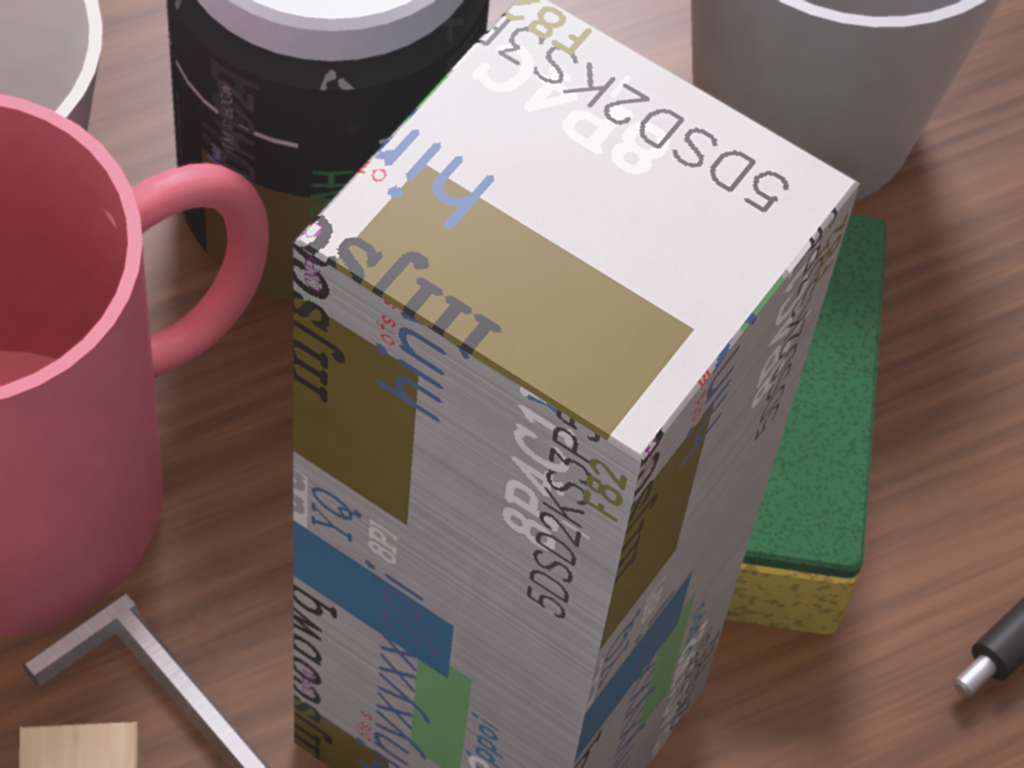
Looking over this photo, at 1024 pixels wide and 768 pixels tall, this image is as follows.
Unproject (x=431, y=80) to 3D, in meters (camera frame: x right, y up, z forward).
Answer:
(-0.019, 0.071, 0.640)

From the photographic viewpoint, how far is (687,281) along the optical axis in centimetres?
46.6

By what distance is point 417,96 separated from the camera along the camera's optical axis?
0.641 meters

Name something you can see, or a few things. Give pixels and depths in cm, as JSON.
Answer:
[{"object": "plug", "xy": [995, 652], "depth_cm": 66.2}, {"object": "box", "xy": [542, 404], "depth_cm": 45.4}]

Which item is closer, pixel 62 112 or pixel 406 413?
pixel 406 413

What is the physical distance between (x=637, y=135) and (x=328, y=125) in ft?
0.566

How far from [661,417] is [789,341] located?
0.201 feet

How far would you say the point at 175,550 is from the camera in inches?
26.53

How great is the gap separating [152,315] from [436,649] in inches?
7.31

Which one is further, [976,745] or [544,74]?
[976,745]

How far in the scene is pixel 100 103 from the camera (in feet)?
2.434

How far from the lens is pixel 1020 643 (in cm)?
66.4

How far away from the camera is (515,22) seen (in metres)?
0.492

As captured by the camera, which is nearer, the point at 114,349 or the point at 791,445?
the point at 114,349

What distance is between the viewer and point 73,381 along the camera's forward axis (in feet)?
1.893

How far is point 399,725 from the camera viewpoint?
599mm

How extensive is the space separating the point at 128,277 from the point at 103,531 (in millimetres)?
82

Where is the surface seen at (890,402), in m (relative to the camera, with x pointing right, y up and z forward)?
(0.099, -0.005, 0.710)
